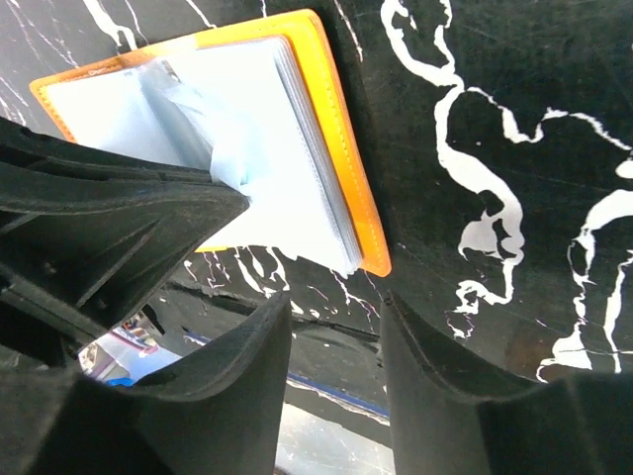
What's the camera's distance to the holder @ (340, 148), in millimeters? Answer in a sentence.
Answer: The z-distance from the camera to the holder @ (340, 148) is 147 mm.
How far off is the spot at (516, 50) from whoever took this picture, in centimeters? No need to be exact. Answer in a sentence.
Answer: Seen from the camera, the spot at (516, 50) lies at a depth of 10 cm.
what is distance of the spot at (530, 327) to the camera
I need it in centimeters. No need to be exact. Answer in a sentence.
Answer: Relative to the camera, the spot at (530, 327) sits at a depth of 16 cm.
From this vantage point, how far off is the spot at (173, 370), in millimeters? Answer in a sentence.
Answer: The spot at (173, 370) sits 80 mm from the camera.
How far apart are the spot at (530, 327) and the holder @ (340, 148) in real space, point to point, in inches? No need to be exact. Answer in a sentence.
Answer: The actual distance between the spot at (530, 327) and the holder @ (340, 148) is close to 4 in.
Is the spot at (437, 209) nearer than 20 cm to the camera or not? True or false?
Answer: true
